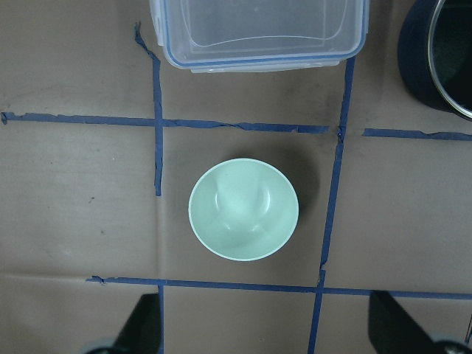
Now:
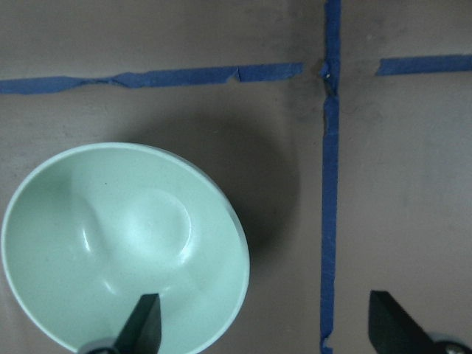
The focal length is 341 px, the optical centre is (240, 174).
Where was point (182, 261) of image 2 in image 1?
[258, 216]
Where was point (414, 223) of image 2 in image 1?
[373, 207]
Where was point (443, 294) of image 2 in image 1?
[385, 245]
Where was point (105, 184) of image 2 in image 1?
[226, 174]
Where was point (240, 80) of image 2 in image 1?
[298, 131]
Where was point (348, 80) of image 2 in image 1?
[349, 137]
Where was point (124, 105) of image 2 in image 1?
[240, 137]
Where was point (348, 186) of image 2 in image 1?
[343, 186]
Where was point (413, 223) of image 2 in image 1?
[373, 207]
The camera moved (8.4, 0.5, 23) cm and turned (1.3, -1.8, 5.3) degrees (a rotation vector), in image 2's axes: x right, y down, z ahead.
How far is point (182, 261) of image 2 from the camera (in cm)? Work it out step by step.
In image 1: (258, 216)
Lens distortion: small
Corrected for the turn = (258, 216) rotated by (-1.3, 1.8, -5.3) degrees = (273, 222)
Shift in x = 273 - 182 = 91 px
Pixels from centre = 273 - 240 = 33 px
Depth = (focal length * move right - pixels from centre * move ahead) / shift = (341 * 8.4 - 33 * 23) / 91 = (2864.4 - 759) / 91 = 2105.4 / 91 = 23.1 cm
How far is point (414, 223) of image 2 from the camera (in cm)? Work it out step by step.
In image 1: (373, 207)
Lens distortion: small
Corrected for the turn = (373, 207) rotated by (-1.3, 1.8, -5.3) degrees = (389, 202)
Shift in x = 389 - 414 = -25 px
Pixels from centre = 389 - 240 = 149 px
Depth = (focal length * move right - pixels from centre * move ahead) / shift = (341 * 8.4 - 149 * 23) / (-25) = (2864.4 - 3427) / (-25) = -562.6 / (-25) = 22.5 cm
